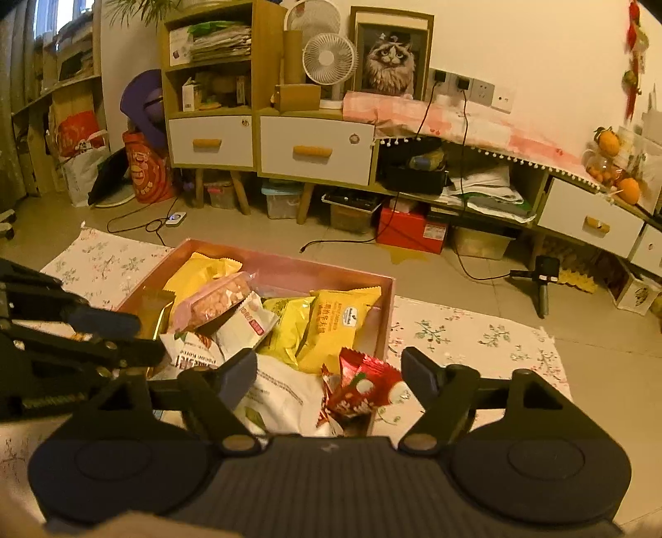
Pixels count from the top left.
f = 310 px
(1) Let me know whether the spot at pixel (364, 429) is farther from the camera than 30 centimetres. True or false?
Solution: False.
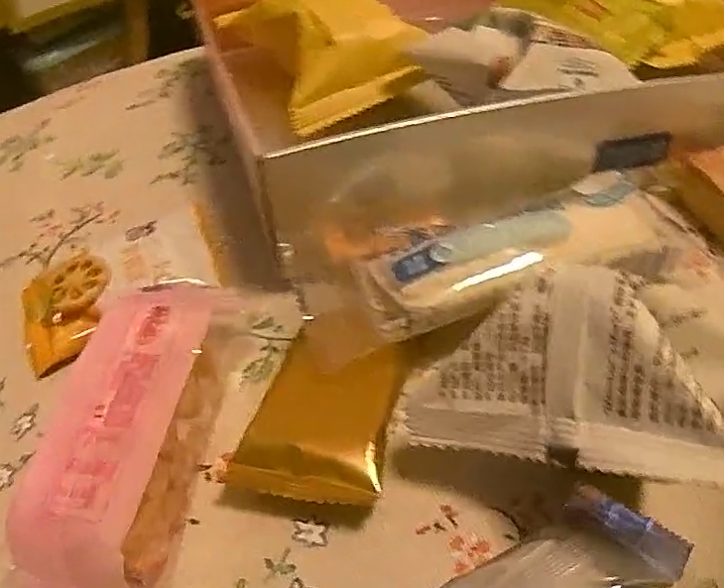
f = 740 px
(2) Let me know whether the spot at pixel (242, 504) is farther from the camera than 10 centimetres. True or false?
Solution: True.
